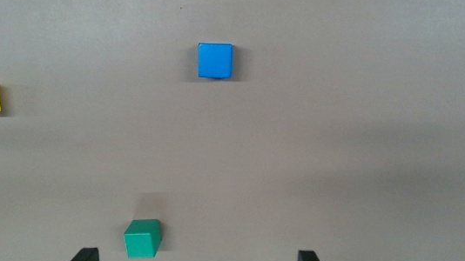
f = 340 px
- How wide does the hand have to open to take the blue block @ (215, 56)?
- 1.9 in
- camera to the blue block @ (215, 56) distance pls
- 19.5 in
